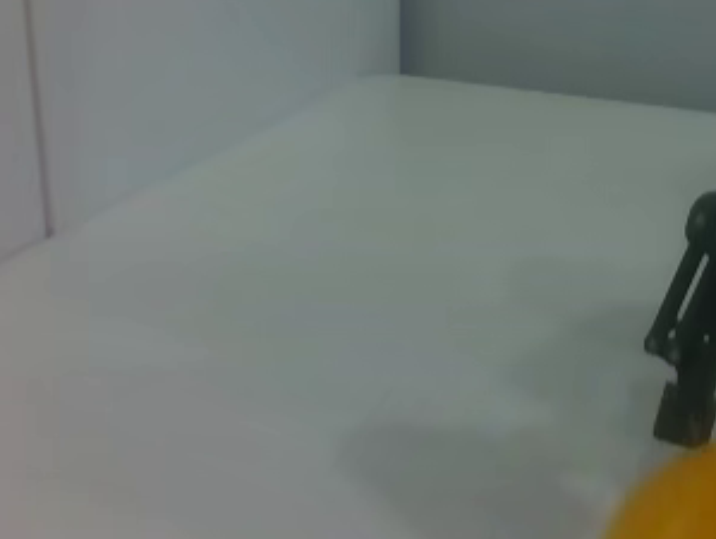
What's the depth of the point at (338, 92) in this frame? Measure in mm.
The camera is 884 millimetres from the point at (338, 92).
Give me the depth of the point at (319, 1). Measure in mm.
840 millimetres.
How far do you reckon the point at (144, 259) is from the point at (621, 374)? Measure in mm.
Roughly 224 millimetres in a straight line.
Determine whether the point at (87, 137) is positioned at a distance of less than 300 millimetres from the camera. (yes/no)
No
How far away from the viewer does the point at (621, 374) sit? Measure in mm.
529 millimetres or so.
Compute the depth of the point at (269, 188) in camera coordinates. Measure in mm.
I'd say 728 millimetres.
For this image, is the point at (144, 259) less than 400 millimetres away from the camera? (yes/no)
No
